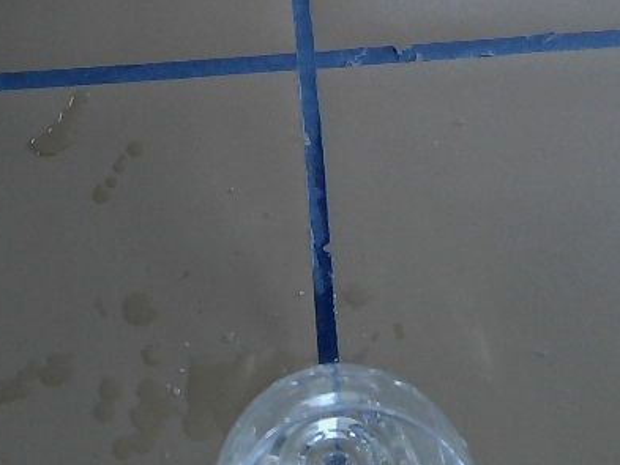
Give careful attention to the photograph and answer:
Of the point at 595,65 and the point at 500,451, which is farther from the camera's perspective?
the point at 595,65

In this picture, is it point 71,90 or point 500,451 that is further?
point 71,90

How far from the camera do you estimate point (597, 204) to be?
38.3 cm

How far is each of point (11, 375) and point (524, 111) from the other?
299 millimetres

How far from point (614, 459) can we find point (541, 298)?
0.084 m

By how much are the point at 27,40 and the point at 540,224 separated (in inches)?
11.53

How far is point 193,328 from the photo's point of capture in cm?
37.2

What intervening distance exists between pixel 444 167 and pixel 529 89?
6.5 centimetres

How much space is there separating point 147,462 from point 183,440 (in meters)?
0.020

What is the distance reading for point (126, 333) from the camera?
37.2 cm

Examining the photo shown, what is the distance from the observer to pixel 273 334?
37.2 cm

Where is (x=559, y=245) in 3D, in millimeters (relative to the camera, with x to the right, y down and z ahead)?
(129, 6, 380)

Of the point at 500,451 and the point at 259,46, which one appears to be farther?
the point at 259,46

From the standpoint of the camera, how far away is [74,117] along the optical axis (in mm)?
388

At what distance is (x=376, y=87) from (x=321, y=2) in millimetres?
58

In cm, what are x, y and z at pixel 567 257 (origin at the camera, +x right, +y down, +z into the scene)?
(13.3, 1.3, 37.9)

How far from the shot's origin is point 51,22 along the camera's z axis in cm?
39.5

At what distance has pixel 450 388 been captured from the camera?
1.210 feet

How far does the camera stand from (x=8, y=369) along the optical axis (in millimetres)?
369

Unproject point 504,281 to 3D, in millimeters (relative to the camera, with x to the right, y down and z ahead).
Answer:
(100, 25, 377)

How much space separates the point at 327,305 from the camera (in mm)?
374
